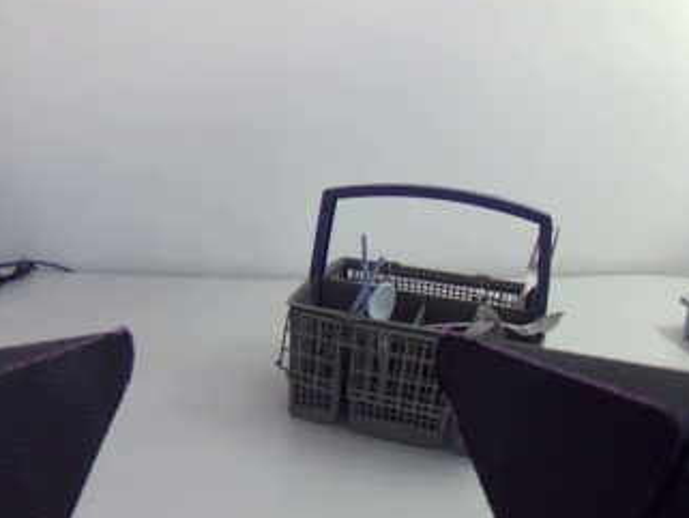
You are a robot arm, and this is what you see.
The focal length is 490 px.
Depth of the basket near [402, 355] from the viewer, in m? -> 0.39 m
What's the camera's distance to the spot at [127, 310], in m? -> 0.64 m
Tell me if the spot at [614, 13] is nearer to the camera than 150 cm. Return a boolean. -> True
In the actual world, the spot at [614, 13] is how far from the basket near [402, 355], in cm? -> 81 cm
